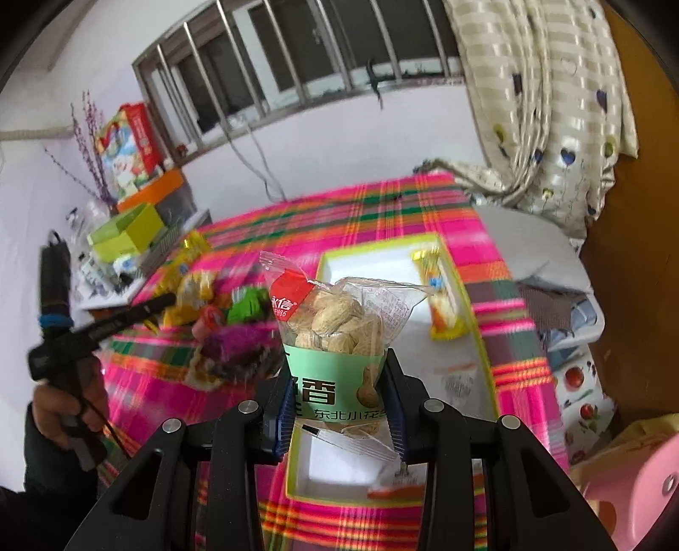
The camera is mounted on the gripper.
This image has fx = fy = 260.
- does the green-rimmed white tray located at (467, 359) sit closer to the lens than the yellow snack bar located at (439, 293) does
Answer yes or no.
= Yes.
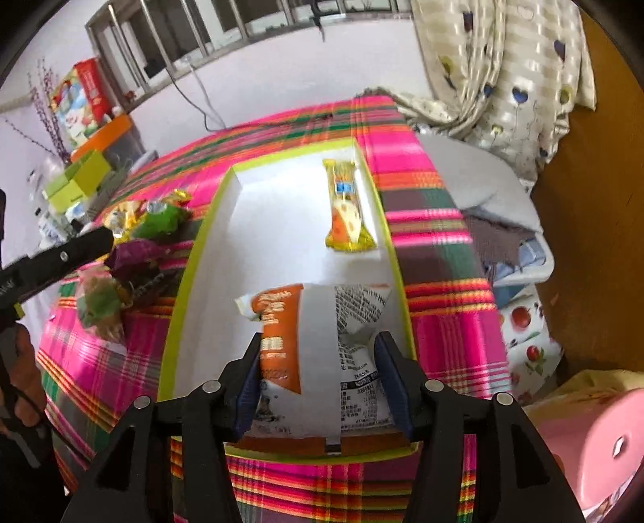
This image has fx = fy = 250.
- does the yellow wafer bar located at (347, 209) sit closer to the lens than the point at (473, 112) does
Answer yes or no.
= Yes.
